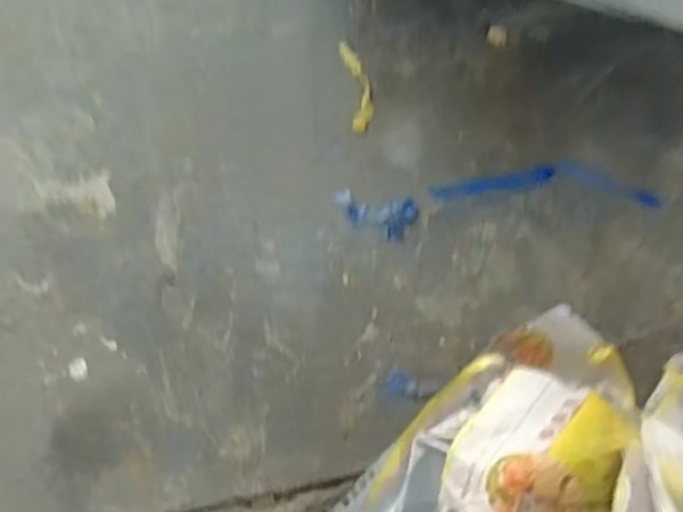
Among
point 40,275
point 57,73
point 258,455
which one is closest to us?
point 258,455

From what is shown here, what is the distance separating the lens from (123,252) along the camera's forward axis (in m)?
1.047

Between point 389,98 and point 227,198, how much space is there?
1.046 ft

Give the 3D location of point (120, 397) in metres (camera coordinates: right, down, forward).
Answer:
(-0.317, 0.203, 0.982)

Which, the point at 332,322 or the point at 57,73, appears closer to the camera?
the point at 332,322

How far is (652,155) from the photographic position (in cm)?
108.3

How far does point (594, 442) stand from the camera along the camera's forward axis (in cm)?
70.7

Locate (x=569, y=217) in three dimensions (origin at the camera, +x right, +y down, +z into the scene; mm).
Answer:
(366, -61, 1056)

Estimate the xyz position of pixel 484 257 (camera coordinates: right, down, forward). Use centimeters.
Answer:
(21.8, 0.3, 101.0)

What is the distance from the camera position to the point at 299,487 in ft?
3.061

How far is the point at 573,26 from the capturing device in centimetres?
116.8

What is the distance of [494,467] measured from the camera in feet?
2.420

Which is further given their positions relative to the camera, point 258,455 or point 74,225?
point 74,225

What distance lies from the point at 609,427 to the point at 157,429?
60.7 cm

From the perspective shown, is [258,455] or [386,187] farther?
[386,187]

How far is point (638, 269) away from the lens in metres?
1.003

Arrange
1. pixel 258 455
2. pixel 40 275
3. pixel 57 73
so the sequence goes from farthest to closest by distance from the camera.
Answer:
1. pixel 57 73
2. pixel 40 275
3. pixel 258 455

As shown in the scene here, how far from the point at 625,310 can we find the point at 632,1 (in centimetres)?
44.7

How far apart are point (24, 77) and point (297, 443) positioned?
77.5 centimetres

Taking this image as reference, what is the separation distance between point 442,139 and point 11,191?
0.700 meters

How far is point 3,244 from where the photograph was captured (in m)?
1.071

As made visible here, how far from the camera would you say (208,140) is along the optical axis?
44.41 inches

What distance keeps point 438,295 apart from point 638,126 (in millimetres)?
459
